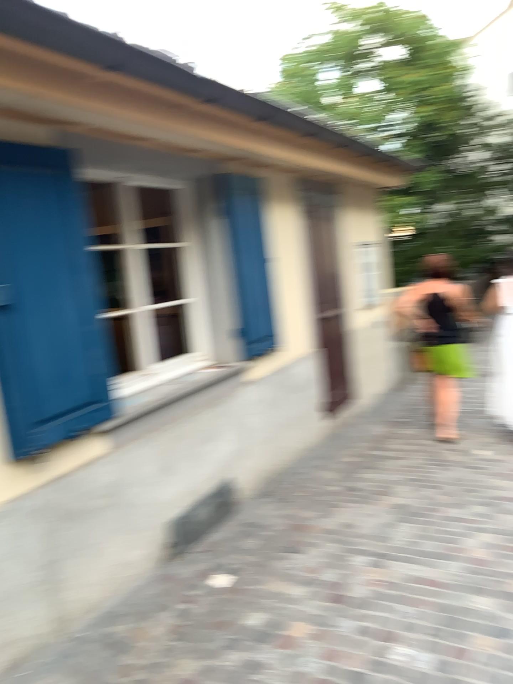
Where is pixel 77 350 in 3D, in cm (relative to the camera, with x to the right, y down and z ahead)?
(-81, 5, 257)

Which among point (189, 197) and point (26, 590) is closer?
point (26, 590)

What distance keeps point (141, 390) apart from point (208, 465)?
0.73 meters

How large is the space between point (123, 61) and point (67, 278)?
931mm

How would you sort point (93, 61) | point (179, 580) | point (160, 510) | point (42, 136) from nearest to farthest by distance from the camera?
point (93, 61) < point (42, 136) < point (179, 580) < point (160, 510)

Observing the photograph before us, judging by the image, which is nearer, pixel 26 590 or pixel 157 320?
pixel 26 590

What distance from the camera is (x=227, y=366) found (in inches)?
153

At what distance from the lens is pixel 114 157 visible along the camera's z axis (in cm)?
296

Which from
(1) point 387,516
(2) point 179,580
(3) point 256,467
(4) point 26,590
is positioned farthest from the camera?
(3) point 256,467

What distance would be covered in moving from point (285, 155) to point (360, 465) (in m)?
2.46

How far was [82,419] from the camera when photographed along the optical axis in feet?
8.50

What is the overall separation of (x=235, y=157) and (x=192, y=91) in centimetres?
117

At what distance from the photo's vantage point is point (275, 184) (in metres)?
4.72

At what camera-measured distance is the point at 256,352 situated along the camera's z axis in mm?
4168

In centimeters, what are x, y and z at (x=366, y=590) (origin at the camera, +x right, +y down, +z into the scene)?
(52, 119, 271)

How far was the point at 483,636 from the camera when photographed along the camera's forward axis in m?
2.31

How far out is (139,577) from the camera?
2908mm

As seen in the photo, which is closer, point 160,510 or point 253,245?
point 160,510

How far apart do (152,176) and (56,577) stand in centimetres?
220

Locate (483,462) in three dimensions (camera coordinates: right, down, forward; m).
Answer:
(1.76, 0.95, 4.43)

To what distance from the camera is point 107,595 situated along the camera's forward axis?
2.71 metres

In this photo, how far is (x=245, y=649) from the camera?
235 centimetres

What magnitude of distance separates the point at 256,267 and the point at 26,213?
2.06 m
